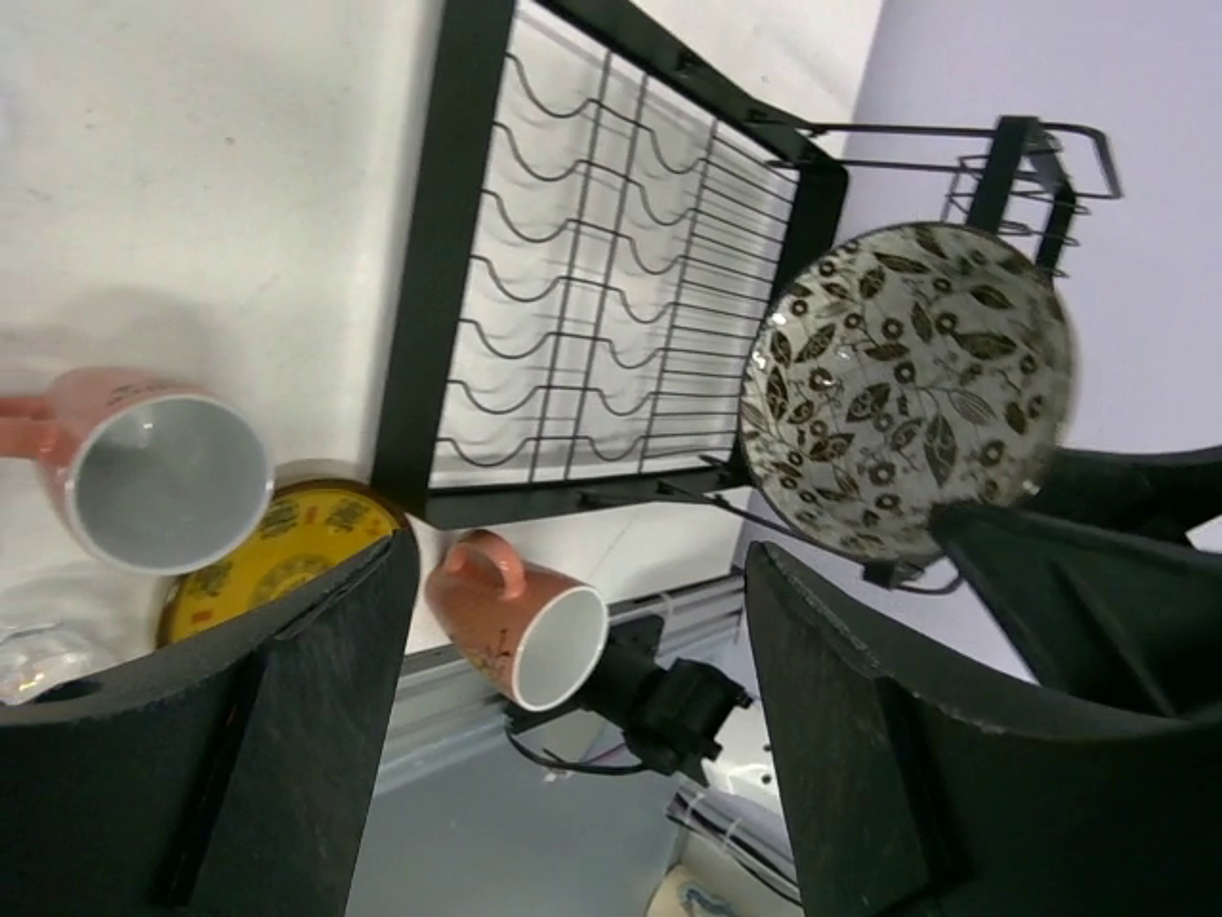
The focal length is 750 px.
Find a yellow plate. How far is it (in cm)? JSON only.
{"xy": [319, 524], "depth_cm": 41.1}
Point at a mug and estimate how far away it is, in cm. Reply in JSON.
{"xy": [527, 625], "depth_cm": 42.3}
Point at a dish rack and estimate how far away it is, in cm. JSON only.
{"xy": [617, 211], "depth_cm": 49.6}
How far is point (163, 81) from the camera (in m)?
0.30
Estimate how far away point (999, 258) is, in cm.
23.1
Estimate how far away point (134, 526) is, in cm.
26.4
